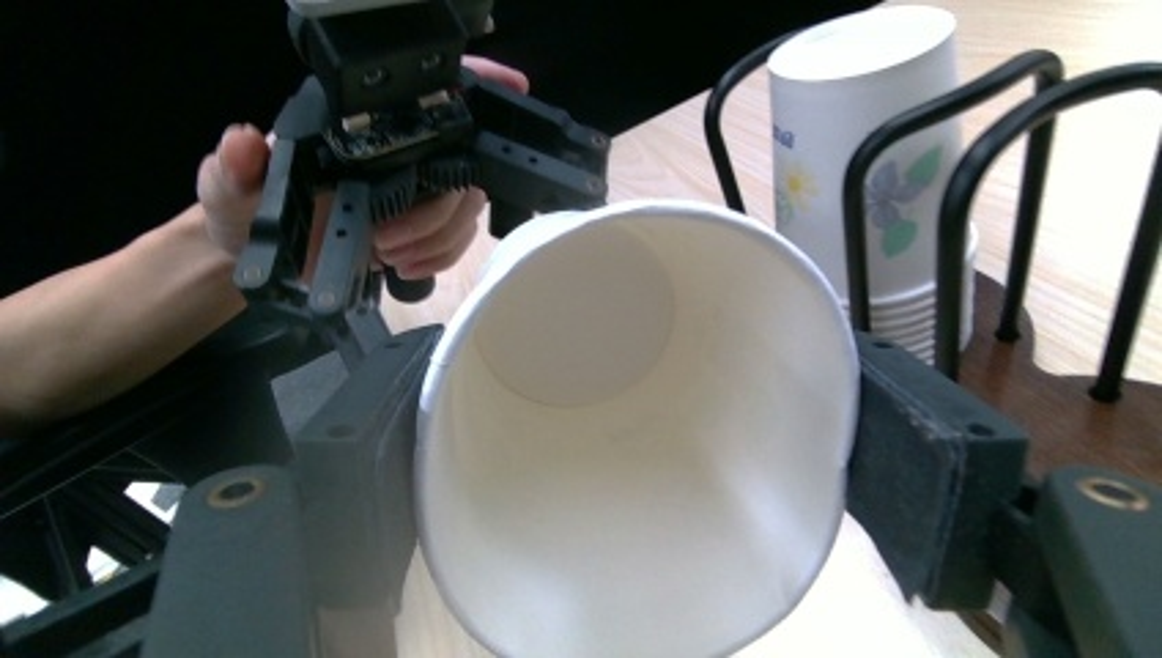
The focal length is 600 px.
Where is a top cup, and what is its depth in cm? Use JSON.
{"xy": [864, 64], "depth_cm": 17.2}
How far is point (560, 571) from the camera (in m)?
0.094
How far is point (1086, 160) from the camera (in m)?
0.306
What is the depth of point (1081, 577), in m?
0.054
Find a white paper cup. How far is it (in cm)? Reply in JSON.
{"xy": [639, 404], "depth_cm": 14.2}
